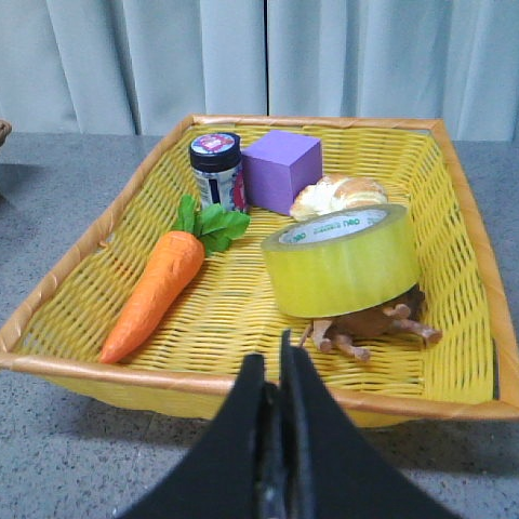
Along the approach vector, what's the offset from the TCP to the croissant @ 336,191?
Something like 376 mm.

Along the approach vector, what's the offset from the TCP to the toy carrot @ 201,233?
Something like 349 mm.

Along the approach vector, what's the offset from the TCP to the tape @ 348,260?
Something like 221 mm.

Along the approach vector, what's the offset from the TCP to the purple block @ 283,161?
Something like 400 mm.

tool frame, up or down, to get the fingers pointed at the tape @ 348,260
Move down.

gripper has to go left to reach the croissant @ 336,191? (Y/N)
N

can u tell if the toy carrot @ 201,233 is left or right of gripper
From what I can see, left.

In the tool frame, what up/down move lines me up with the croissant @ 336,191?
It's 53 mm down in the gripper's frame.

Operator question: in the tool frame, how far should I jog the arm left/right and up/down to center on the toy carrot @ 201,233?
Go 64 mm left and 83 mm down.

